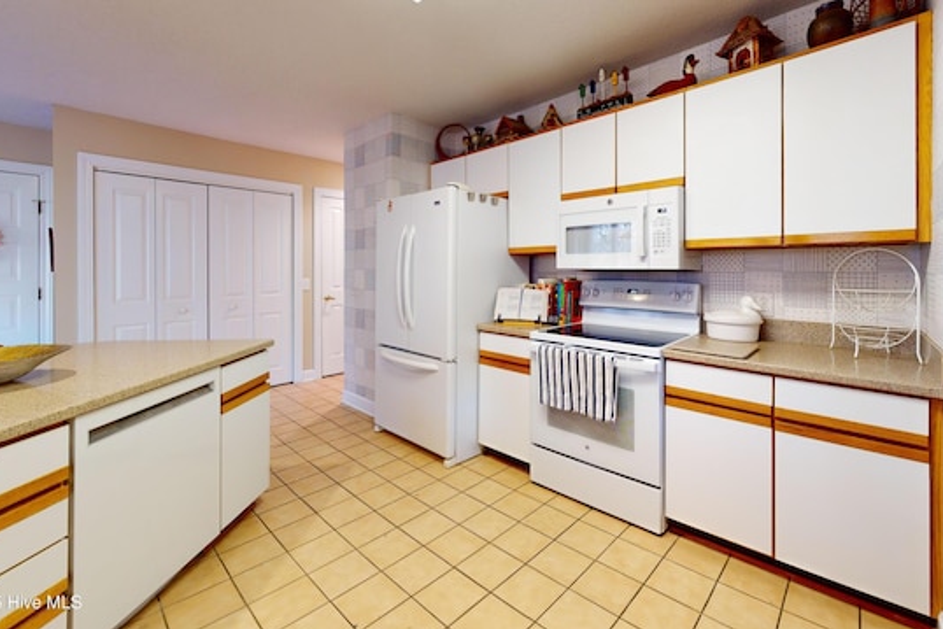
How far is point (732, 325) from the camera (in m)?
2.061
